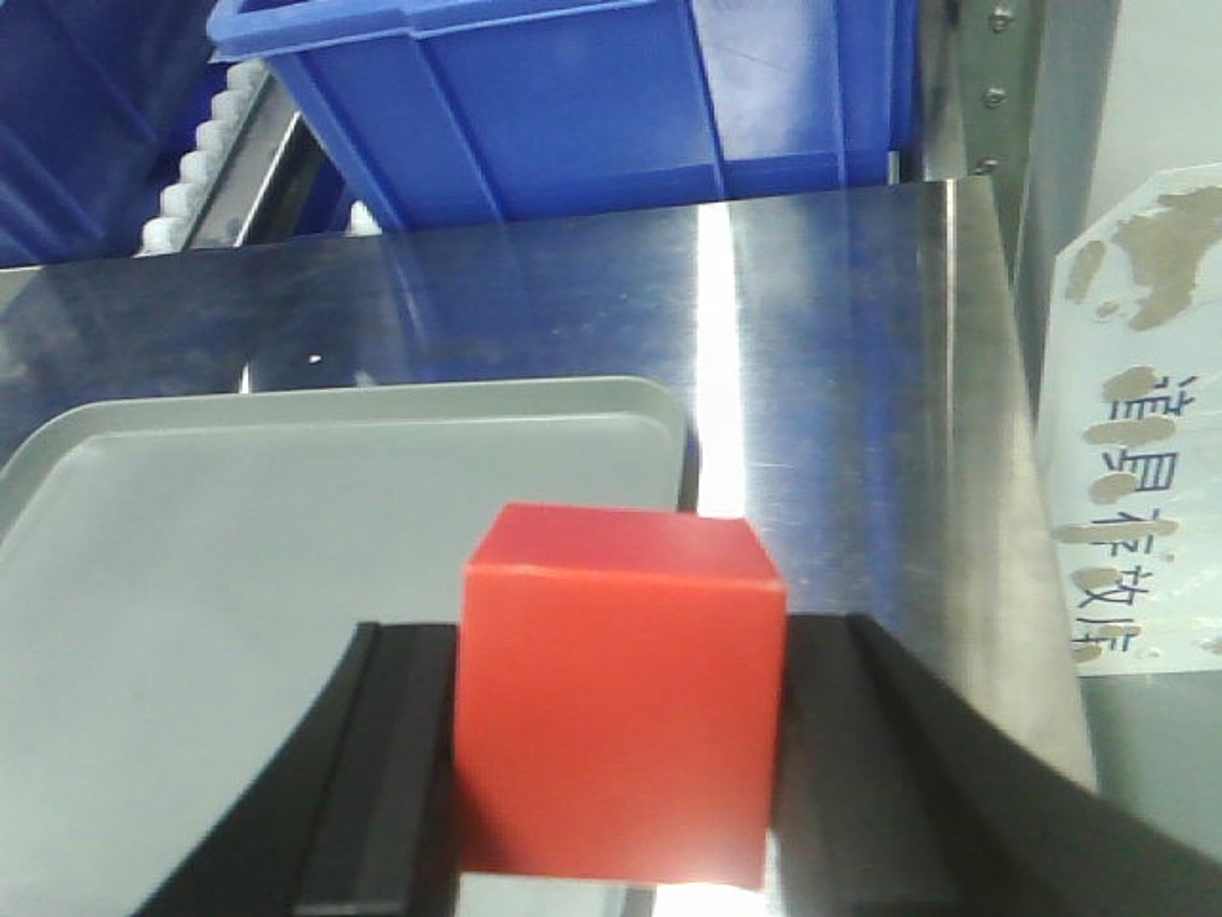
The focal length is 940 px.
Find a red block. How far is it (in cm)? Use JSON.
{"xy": [621, 669], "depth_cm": 9.8}
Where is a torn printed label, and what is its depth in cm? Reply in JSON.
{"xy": [1137, 423], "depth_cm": 84.4}
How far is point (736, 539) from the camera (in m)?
0.116
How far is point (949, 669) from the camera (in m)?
0.312
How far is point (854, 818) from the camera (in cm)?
8.6
